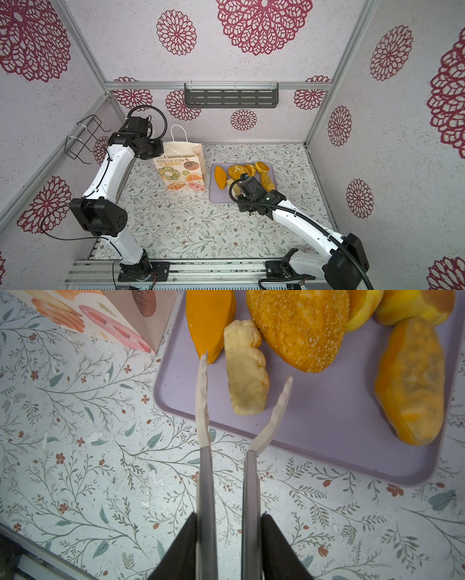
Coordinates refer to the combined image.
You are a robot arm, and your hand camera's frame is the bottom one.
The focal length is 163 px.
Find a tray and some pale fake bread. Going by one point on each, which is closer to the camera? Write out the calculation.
Tray: at (327, 430), depth ~ 21.9 cm
Pale fake bread: at (246, 390), depth ~ 18.3 cm
Depths: 18.3 < 21.9
Answer: pale fake bread
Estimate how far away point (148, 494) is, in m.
0.249
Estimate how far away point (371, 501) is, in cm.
20.5
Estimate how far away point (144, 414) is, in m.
0.264
